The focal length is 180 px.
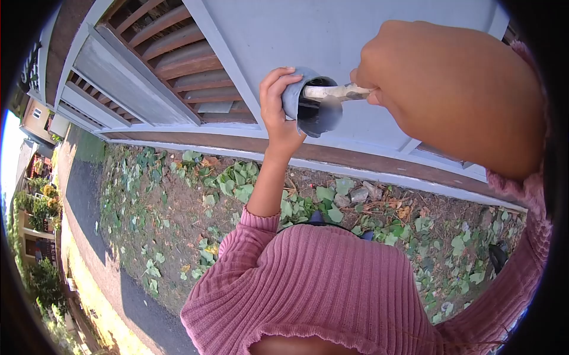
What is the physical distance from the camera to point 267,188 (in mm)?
310

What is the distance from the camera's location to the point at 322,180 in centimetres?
126.1

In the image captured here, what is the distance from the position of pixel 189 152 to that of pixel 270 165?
1399mm

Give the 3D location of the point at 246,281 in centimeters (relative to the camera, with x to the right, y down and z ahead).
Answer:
(-3.9, 11.9, 18.5)

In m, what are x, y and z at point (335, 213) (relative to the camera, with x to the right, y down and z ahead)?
(0.389, 0.241, 1.222)

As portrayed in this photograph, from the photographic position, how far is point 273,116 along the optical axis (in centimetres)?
21.4

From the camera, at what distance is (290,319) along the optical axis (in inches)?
5.33

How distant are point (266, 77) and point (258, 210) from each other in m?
0.224

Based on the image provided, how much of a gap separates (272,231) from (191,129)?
0.892 meters

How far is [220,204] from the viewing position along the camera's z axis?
1.423 meters

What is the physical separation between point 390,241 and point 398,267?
1.192m

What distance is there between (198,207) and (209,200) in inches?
4.91

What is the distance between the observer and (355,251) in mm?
224

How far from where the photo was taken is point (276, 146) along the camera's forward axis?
0.868 ft

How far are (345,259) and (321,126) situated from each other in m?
0.172

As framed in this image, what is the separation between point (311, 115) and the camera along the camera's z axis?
22.6 centimetres

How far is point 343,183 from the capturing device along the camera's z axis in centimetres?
124.1

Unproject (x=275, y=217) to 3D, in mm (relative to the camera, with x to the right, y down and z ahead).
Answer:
(-9, 74, 346)
